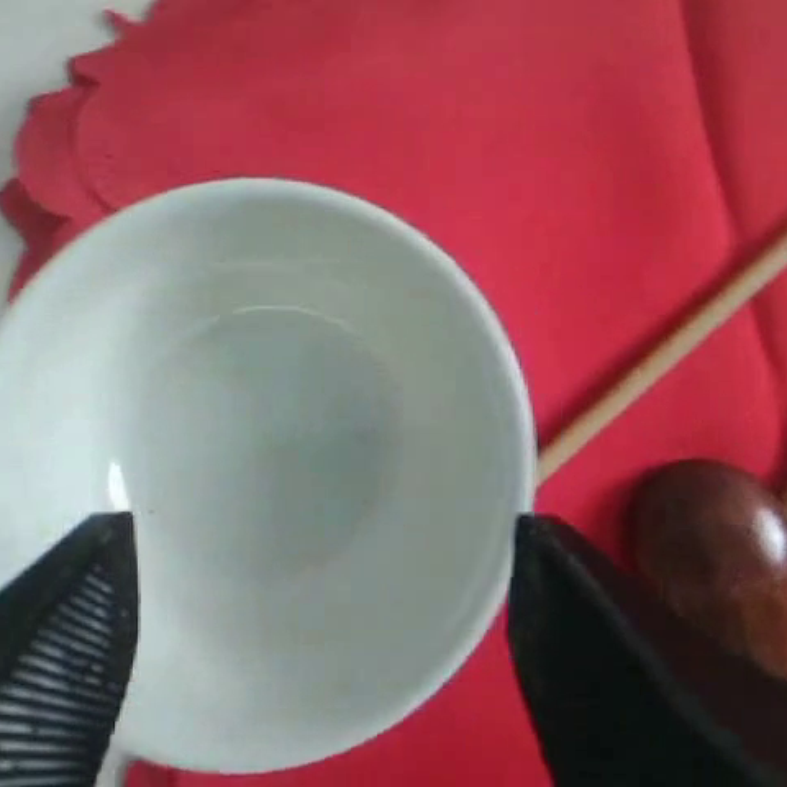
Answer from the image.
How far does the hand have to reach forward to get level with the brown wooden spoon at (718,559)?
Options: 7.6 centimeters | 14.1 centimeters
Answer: 7.6 centimeters
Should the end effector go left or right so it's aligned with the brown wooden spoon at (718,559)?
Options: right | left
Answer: right
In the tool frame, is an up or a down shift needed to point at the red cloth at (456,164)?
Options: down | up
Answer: up
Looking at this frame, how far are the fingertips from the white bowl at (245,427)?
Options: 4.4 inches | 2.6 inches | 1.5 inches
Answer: 4.4 inches
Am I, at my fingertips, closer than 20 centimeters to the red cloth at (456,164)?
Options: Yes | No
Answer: Yes
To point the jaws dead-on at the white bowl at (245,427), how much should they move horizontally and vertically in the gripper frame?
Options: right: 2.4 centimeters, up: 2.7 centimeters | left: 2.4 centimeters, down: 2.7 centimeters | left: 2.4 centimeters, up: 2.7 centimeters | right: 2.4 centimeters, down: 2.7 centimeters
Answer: left: 2.4 centimeters, down: 2.7 centimeters
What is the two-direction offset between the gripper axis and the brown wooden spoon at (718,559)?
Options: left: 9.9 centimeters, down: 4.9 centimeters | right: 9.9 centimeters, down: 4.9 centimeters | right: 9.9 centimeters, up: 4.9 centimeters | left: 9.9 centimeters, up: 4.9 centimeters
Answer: right: 9.9 centimeters, down: 4.9 centimeters
